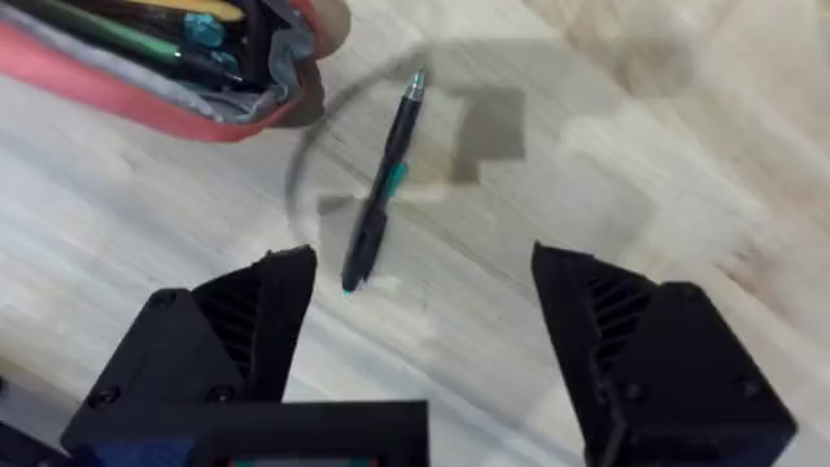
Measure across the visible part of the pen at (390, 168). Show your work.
Actual span ~ 14.4 cm
Endpoints: (348, 293), (423, 71)
Span in pixels = sqrt((423 - 348)**2 + (293 - 71)**2) = 234 px
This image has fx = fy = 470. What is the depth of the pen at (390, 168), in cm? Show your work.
Depth = focal length * actual span / span in pixels = 470 * 14.4 / 234 = 28.9 cm
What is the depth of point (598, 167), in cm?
28.8
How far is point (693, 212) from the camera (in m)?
0.296
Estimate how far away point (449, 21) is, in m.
0.264
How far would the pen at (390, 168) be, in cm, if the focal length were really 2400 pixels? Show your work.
Depth = focal length * actual span / span in pixels = 2400 * 14.4 / 234 = 147.7 cm
